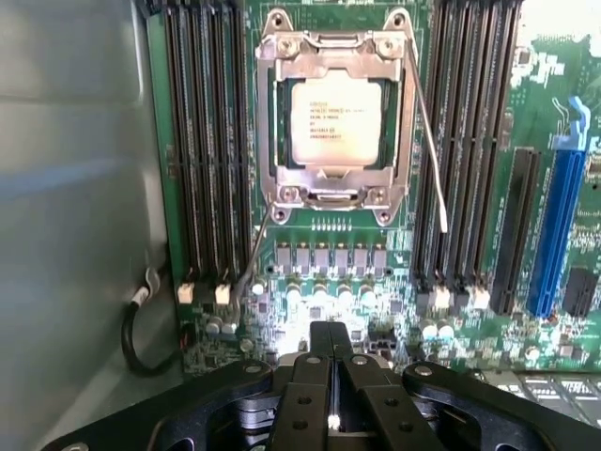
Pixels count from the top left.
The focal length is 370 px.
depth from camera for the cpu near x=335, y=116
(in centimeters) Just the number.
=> 17.6
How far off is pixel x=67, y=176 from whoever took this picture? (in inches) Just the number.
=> 5.0
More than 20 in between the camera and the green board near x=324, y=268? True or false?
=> False.
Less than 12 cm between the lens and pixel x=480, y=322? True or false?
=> False.
